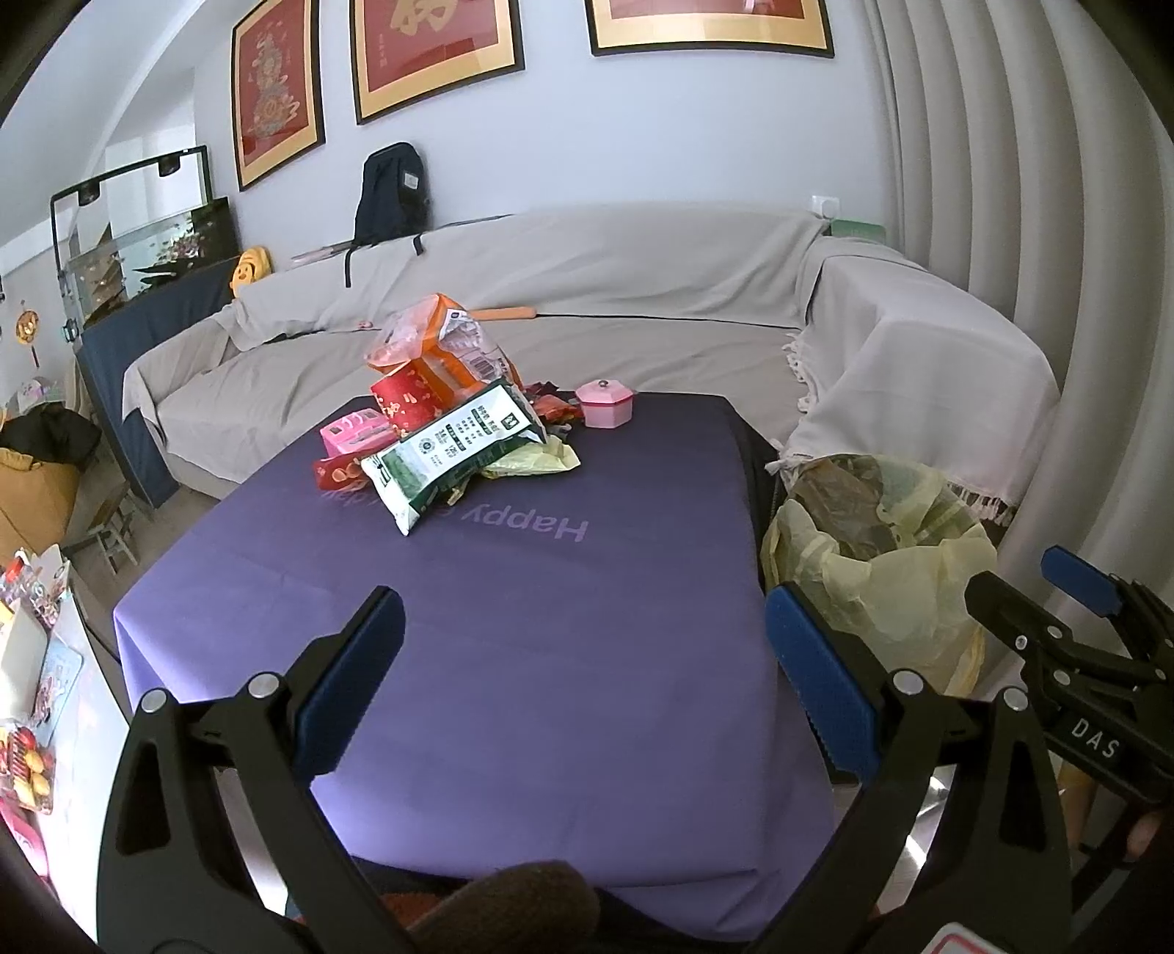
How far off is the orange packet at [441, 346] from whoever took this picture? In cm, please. 40.6 cm
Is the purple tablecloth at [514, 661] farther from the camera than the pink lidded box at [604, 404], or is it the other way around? The pink lidded box
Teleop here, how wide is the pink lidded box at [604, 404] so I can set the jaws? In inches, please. 2.4 in
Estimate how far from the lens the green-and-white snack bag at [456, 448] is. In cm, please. 39.3 cm
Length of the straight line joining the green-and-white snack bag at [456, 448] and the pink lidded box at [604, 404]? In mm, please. 182 mm
